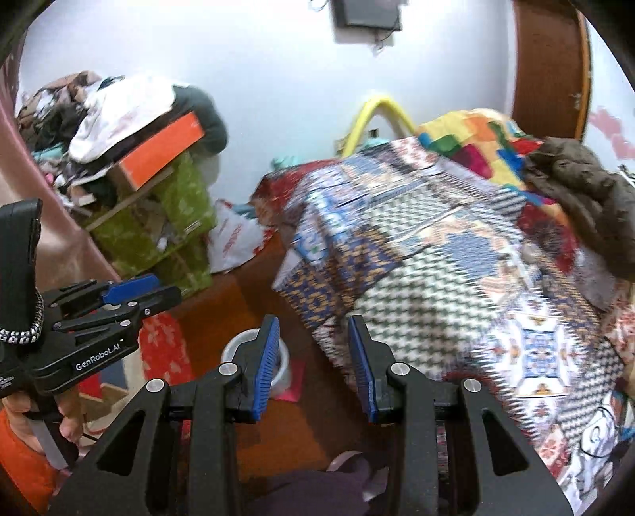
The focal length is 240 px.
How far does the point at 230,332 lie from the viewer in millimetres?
881

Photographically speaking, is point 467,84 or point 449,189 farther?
point 467,84

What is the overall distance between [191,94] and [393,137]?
1.289 metres

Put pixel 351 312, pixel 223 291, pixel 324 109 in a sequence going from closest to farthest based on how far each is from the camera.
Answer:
pixel 351 312 → pixel 223 291 → pixel 324 109

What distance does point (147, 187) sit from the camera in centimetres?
56.5

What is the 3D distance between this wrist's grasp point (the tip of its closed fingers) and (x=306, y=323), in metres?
0.401

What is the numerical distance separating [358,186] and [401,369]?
0.507m

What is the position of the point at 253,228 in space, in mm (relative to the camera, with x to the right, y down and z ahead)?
(-252, -150, 1049)

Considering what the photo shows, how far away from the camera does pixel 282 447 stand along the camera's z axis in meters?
0.585

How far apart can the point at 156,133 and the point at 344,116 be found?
3.407 feet

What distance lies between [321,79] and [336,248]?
1045 millimetres

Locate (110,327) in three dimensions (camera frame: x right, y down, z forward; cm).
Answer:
(-11.8, 3.8, 10.5)

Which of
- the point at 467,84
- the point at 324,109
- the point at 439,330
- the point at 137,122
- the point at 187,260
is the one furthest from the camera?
the point at 467,84

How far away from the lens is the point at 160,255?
0.733m

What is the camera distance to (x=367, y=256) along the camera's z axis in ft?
1.418

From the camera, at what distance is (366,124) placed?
1279 mm

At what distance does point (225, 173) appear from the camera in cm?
112.7

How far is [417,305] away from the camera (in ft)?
1.187

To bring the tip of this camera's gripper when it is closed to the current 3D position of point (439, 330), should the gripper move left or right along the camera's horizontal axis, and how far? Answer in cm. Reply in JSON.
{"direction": "right", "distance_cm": 19.6}

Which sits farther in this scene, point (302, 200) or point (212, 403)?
point (302, 200)

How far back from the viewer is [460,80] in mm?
1247

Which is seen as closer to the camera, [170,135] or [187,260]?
[170,135]

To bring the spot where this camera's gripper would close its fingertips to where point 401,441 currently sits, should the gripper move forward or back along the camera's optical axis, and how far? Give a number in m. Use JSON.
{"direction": "back", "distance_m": 0.081}

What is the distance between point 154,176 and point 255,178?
710 mm

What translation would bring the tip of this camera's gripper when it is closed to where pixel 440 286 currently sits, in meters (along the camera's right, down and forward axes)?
(0.213, 0.003, 0.231)

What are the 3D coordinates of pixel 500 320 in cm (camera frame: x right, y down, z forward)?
(30.3, 9.2, 29.5)

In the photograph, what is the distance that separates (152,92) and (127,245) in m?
0.494
